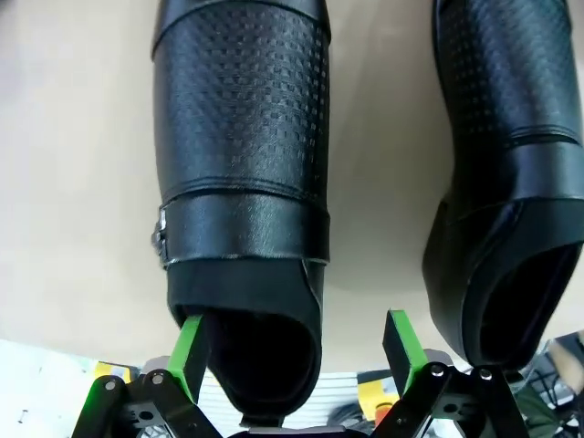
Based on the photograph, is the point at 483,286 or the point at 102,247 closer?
the point at 483,286

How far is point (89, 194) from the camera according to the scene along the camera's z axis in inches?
7.92

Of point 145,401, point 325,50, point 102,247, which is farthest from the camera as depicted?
point 102,247

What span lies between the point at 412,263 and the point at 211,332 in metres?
0.148

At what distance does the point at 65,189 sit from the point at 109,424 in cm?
18.8

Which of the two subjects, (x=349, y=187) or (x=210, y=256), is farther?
(x=349, y=187)

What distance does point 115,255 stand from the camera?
229 millimetres

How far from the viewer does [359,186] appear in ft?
0.639

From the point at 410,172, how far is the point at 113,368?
594 mm

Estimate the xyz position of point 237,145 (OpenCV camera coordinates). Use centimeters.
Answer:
(-1.9, -2.8, 11.3)

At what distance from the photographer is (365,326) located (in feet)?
0.852

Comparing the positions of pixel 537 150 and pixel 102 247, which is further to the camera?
pixel 102 247

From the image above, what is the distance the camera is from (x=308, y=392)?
166 millimetres

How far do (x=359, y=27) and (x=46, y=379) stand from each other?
76.7cm

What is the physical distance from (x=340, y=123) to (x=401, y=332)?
113 mm

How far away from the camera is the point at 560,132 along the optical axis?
3.64 inches

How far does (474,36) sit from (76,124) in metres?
0.227

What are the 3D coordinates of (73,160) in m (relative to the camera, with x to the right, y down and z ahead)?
(-0.147, -0.043, 0.188)

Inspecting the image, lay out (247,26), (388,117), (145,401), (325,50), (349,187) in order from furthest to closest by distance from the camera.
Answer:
(349,187) > (388,117) > (325,50) > (247,26) > (145,401)

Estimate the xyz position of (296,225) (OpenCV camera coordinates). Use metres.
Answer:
(0.002, 0.001, 0.119)

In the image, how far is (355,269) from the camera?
0.748 ft

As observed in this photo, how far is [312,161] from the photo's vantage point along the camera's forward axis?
126 mm

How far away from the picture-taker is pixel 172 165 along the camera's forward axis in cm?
11.8
